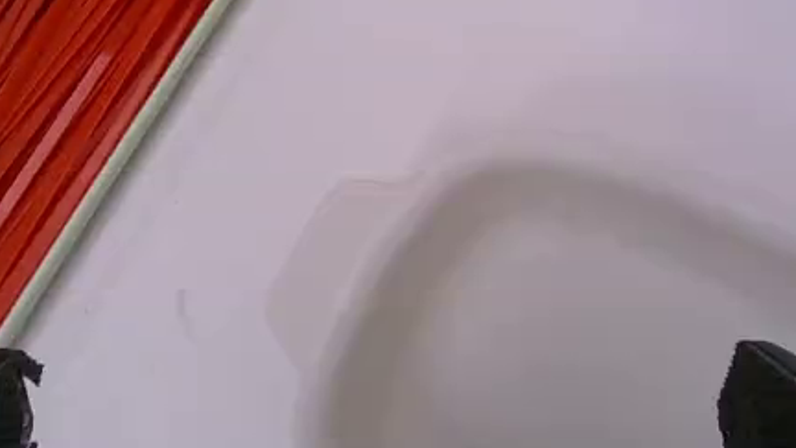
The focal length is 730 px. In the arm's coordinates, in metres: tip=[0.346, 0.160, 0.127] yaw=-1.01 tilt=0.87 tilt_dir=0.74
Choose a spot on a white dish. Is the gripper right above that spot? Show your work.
White dish: pixel (557, 354)
Spot straight below the gripper: (484, 410)
Gap right in the image ~ 0.025 m
Gap up in the image ~ 0.017 m
Image right, in the arm's axes = (cos(yaw), sin(yaw)) = (cos(-1.01), sin(-1.01)) = (0.532, -0.847)
Image up, in the arm's axes = (-sin(yaw), cos(yaw)) = (0.847, 0.532)
Move = gap right * image right + gap up * image up = 0.025 * (0.532, -0.847) + 0.017 * (0.847, 0.532) = (0.028, -0.012) m
Target = tip + move = (0.346, 0.160) + (0.028, -0.012) = (0.374, 0.148) m
Distance to move = sqrt(0.028**2 + (-0.012)**2) = 0.030 m
Lined up (within 0.02 m)? 0.030 >= 0.02, so no
